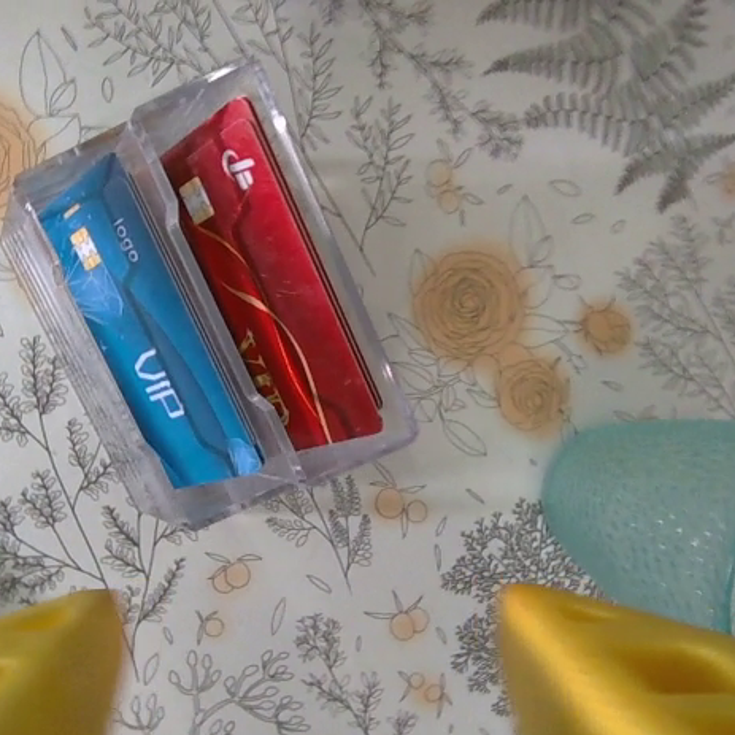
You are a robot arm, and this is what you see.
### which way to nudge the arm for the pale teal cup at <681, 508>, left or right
right

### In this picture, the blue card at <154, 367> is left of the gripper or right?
left

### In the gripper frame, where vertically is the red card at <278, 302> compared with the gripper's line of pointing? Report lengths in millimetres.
21 up

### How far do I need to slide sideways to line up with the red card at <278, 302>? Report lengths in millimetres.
7 left

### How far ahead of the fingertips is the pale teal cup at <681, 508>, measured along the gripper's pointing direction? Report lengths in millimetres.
58

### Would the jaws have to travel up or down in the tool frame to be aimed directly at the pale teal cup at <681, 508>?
down

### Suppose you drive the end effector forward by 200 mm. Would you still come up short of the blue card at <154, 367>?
no

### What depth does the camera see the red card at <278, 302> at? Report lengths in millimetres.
163

